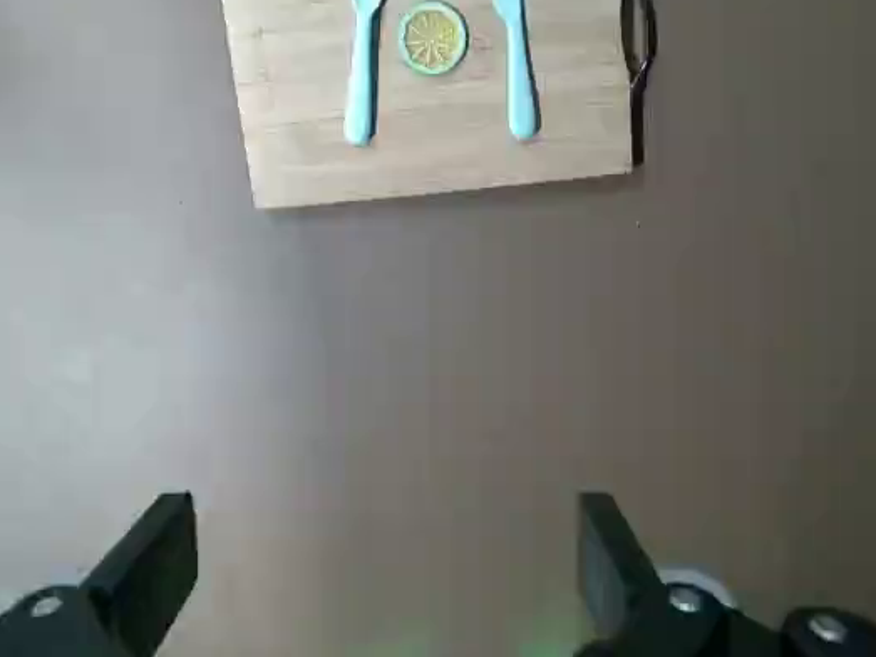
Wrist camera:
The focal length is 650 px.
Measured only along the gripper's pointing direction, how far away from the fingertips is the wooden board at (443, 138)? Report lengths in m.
Approx. 0.419 metres

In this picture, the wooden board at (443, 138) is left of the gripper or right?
Right

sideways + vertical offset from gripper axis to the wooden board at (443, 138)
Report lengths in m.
Right 0.020 metres, up 0.121 metres

